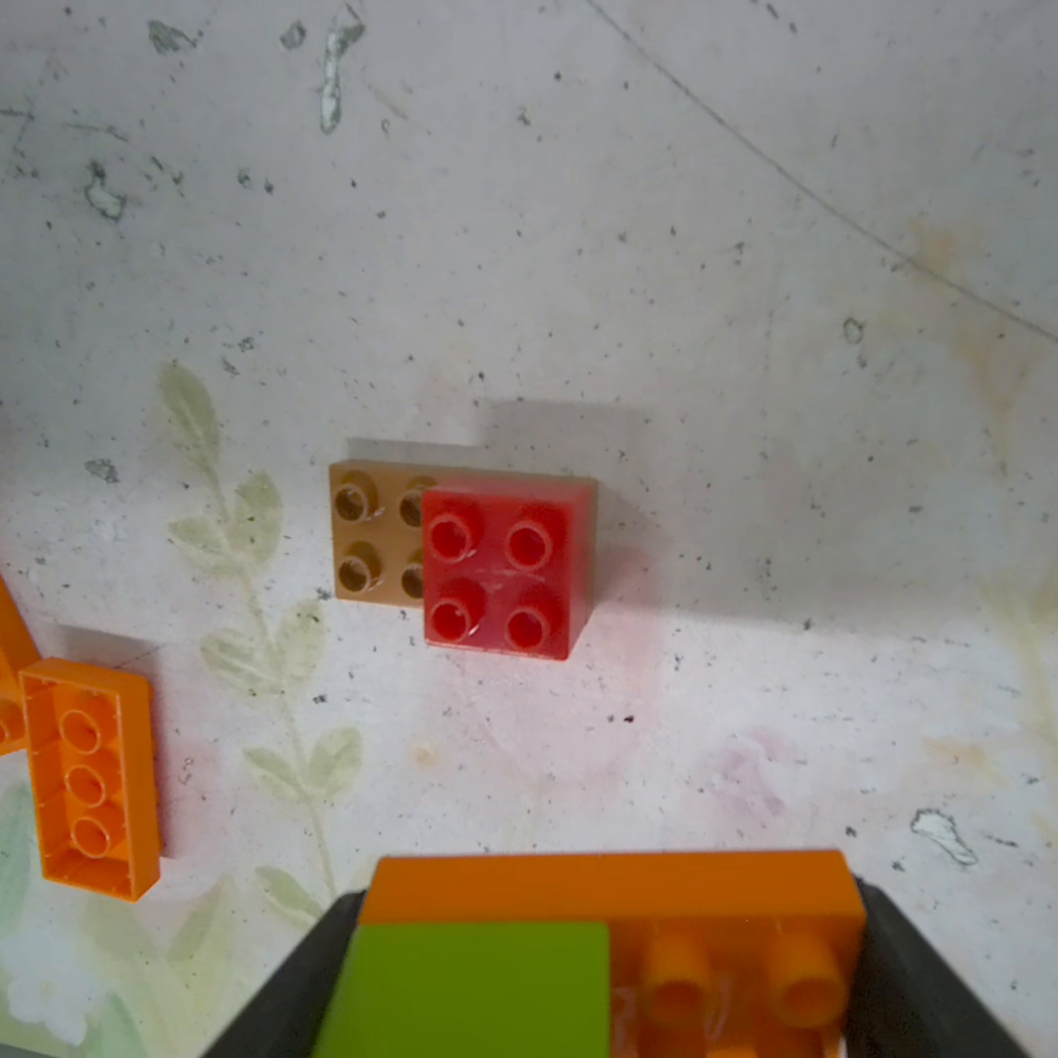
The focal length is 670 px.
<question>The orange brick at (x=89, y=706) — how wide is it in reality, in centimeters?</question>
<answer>Roughly 3.6 centimeters</answer>
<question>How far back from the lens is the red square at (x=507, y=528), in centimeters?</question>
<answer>Roughly 13.3 centimeters</answer>
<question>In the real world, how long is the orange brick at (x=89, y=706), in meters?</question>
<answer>Roughly 0.066 meters</answer>
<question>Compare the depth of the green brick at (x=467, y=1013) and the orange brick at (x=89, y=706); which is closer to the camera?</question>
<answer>The green brick</answer>
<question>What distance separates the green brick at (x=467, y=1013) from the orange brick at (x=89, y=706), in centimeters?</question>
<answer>Roughly 16.9 centimeters</answer>
